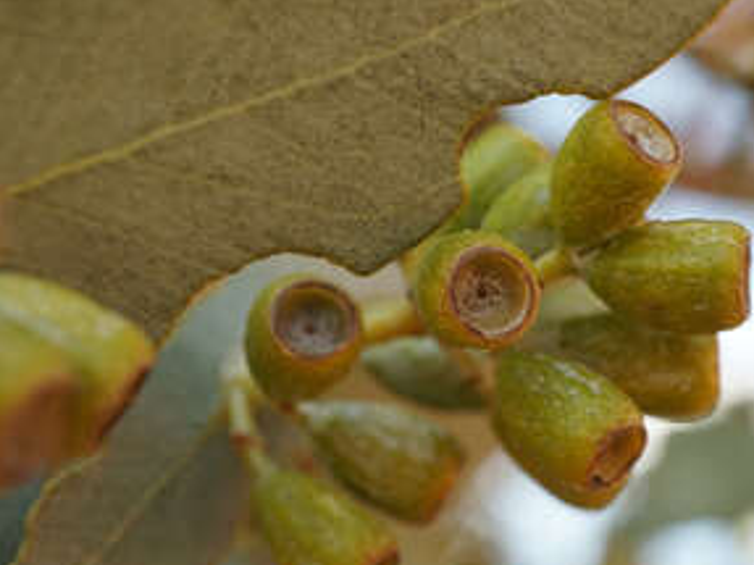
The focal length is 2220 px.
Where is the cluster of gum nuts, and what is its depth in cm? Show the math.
Pixel: (495, 348)
Opposite edges: (253, 516), (726, 222)
Apparent size = √((726 − 253)² + (516 − 222)²) = 557 px
Real size ≈ 4.0 cm
Depth = focal length × real size / apparent size = 2220 × 4.0 / 557 = 15.9 cm
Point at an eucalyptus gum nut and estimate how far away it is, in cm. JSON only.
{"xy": [80, 342], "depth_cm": 12.3}
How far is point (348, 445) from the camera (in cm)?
17.0
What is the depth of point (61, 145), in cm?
13.9
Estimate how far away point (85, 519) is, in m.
0.16
